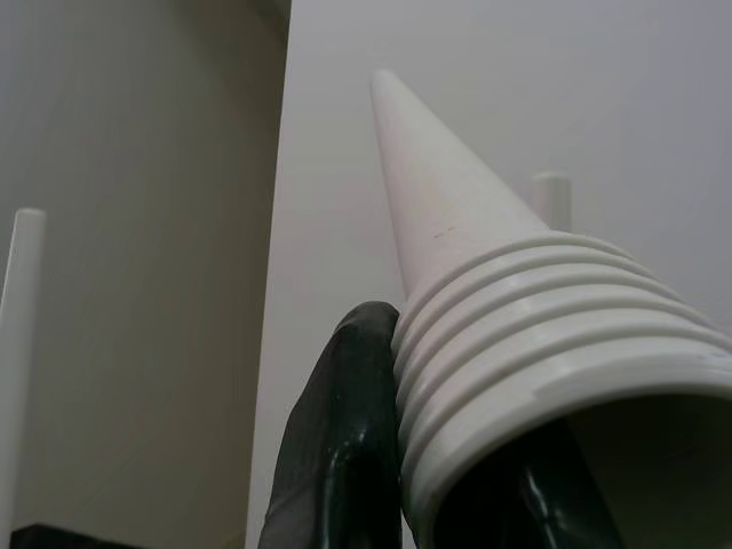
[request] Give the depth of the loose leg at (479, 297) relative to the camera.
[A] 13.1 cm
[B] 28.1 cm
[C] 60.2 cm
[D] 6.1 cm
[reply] D
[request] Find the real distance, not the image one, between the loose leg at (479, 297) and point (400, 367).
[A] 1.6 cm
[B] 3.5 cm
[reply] A
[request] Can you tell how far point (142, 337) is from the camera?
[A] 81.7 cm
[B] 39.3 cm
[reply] A
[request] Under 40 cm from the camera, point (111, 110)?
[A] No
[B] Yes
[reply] A
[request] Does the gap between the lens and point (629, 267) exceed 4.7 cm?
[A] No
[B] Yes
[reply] B
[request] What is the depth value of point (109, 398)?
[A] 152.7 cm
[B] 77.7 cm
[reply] B
